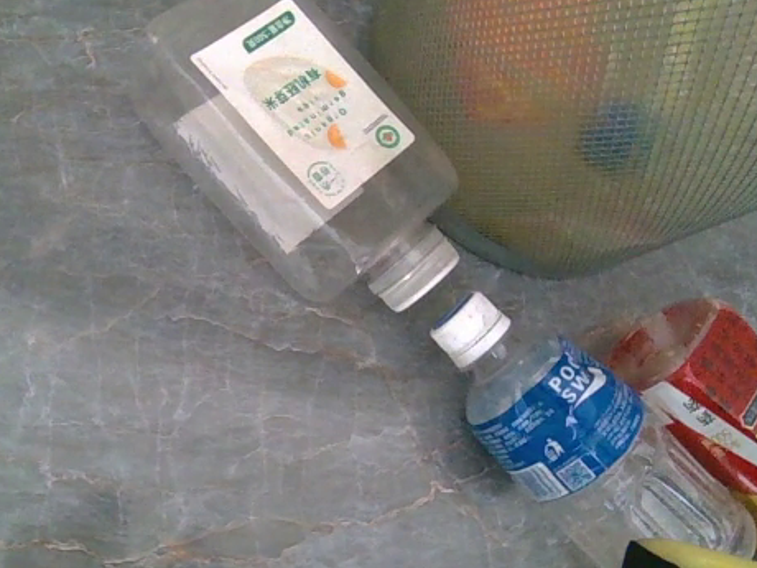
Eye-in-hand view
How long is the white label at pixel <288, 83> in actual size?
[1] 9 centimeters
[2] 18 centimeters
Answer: [1] 9 centimeters
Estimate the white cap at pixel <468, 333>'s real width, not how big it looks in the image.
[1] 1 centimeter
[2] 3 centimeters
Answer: [2] 3 centimeters
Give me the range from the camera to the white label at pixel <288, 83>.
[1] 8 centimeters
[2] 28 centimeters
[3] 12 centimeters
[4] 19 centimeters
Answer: [2] 28 centimeters
